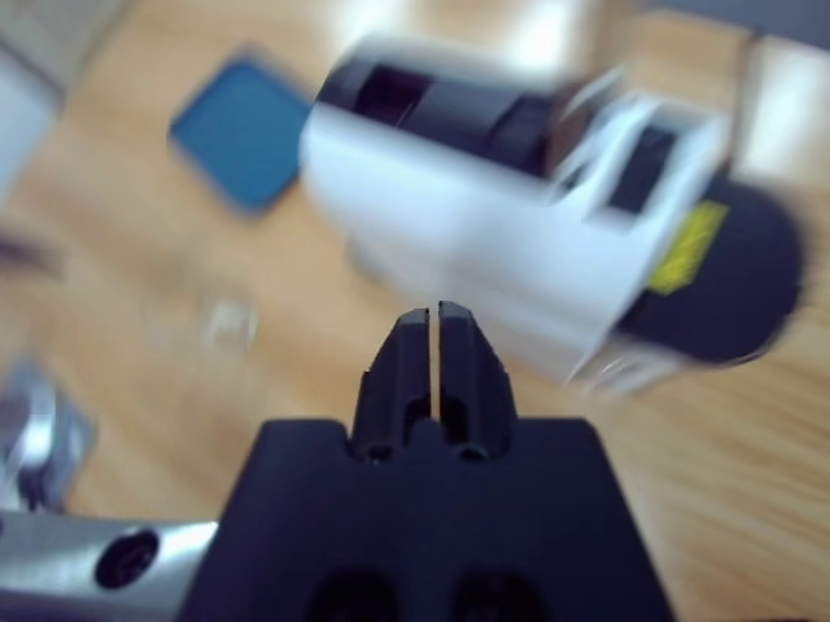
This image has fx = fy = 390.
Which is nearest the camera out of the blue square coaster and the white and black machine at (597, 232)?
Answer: The blue square coaster and the white and black machine at (597, 232) differ in depth, and the closer of them is the white and black machine.
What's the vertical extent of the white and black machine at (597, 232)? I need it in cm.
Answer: As it sits, the white and black machine at (597, 232) is 22.1cm tall.
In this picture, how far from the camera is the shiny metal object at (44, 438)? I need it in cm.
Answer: The camera sees the shiny metal object at (44, 438) at a depth of 44.6cm.
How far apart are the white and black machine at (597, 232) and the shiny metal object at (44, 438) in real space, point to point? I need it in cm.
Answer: The estimated distance from the shiny metal object at (44, 438) to the white and black machine at (597, 232) is 62.1cm.
